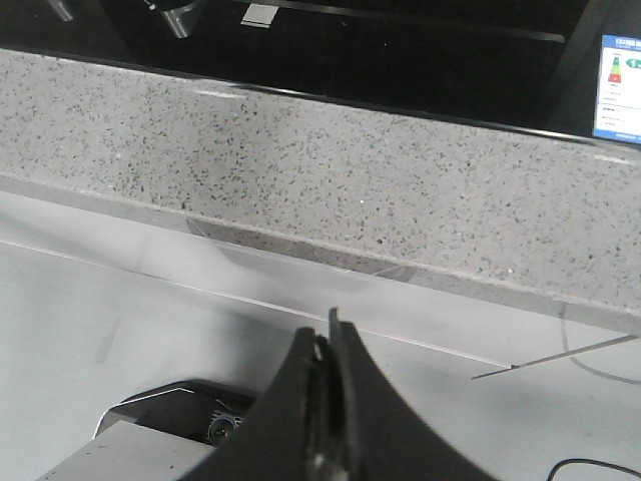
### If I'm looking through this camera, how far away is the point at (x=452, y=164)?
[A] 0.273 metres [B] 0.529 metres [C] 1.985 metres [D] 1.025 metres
[A]

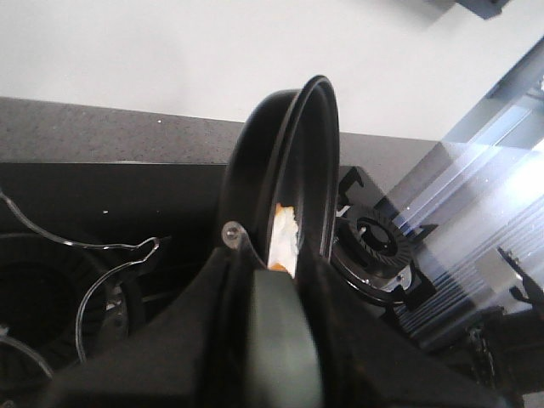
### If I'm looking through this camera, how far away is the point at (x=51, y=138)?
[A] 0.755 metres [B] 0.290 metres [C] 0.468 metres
[C]

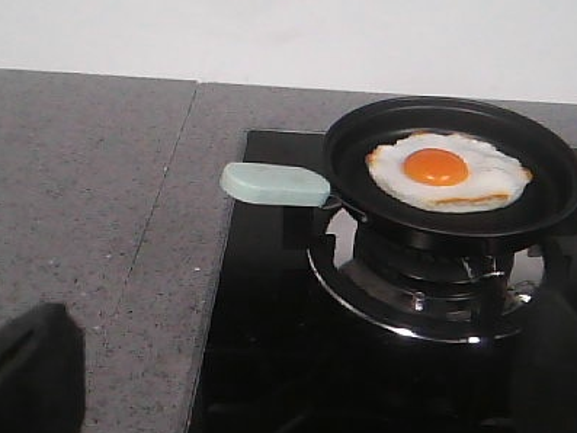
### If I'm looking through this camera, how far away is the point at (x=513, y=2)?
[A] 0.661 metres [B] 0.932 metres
[A]

